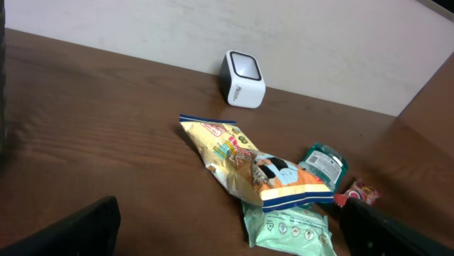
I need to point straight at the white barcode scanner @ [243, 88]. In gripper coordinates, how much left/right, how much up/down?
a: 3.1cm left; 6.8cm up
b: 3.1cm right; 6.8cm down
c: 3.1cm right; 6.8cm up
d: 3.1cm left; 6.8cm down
b

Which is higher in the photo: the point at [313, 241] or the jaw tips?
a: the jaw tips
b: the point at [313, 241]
a

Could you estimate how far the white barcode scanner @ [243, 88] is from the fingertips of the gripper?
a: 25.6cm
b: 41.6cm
b

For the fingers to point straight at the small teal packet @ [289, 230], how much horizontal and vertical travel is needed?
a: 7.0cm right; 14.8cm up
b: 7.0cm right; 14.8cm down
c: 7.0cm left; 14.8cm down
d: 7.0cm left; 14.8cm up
b

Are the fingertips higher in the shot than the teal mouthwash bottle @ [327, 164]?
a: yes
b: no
b

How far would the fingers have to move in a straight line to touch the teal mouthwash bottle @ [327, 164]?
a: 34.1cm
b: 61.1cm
a

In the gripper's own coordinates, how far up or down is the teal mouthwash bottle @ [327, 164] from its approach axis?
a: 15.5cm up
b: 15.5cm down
b

